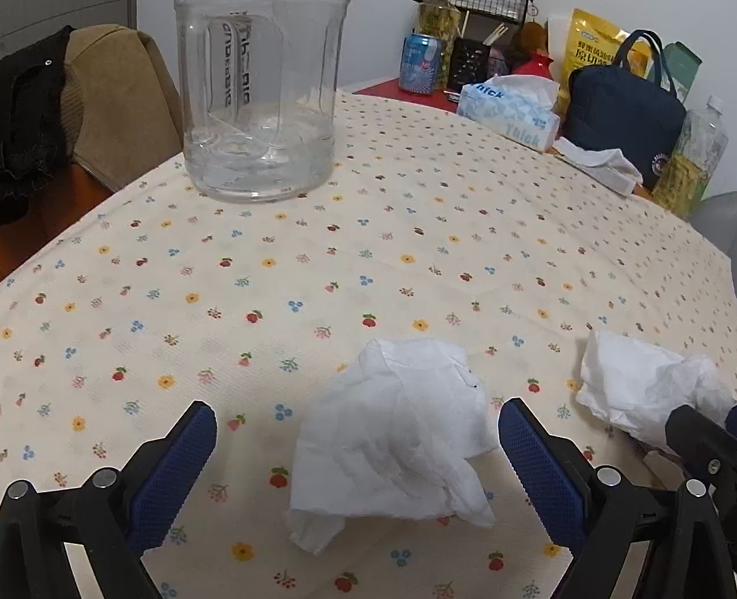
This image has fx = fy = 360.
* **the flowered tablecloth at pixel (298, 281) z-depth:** 18.8 centimeters
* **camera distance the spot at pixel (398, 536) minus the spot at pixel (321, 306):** -7.2 centimeters
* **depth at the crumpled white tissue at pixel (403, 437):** 11.6 centimeters
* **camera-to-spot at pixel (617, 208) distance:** 35.1 centimeters
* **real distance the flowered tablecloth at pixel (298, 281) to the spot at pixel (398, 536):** 13.4 centimeters
